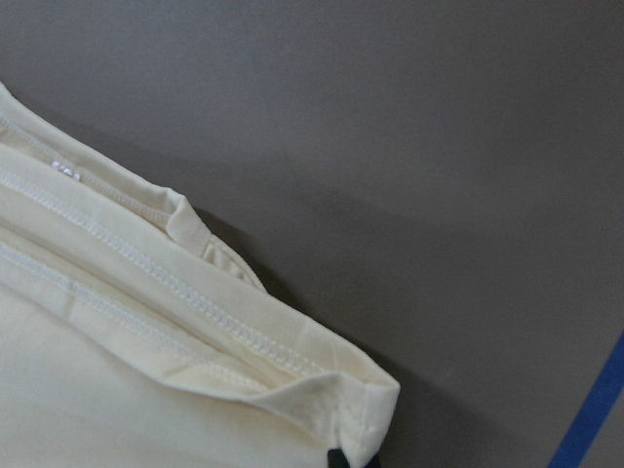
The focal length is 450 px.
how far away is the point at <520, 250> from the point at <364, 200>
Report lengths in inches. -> 2.6 inches.
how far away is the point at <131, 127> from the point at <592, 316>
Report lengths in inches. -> 8.8 inches.
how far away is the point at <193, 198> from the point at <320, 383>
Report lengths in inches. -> 4.1 inches.
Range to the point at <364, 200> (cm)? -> 19.8 centimeters.
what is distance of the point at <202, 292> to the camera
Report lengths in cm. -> 19.7 centimeters.
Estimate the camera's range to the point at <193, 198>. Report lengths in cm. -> 21.8 centimeters.
